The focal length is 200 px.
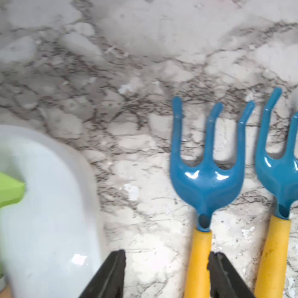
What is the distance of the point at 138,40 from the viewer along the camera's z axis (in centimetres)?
18.0

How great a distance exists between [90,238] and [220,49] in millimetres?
206

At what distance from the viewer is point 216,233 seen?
199mm

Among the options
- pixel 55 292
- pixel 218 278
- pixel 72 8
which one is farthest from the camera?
pixel 55 292

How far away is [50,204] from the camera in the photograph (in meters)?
0.189

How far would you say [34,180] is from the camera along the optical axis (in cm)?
18.6

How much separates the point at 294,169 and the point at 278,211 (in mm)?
41

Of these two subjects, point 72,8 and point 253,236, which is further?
point 253,236

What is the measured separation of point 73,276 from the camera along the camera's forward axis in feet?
0.641

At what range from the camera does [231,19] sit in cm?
18.2

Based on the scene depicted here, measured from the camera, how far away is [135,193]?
0.628 ft

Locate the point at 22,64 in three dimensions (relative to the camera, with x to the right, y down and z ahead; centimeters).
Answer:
(-10.6, -6.7, 17.8)

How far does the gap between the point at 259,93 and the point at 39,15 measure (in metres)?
0.206

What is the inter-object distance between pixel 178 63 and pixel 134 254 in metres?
0.174

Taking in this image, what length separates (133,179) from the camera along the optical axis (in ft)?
0.624

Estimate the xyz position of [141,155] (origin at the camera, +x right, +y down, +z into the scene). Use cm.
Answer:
(-0.6, 0.6, 18.9)

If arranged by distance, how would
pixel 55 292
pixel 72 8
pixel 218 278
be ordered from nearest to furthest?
pixel 218 278 < pixel 72 8 < pixel 55 292

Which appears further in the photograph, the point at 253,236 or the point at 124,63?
the point at 253,236

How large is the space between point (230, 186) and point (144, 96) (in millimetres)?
111

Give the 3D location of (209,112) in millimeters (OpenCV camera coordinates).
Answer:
(59, -32, 188)

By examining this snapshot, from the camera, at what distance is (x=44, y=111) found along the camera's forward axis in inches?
7.16

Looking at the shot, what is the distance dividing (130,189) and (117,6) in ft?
0.501

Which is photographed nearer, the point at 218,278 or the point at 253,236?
the point at 218,278
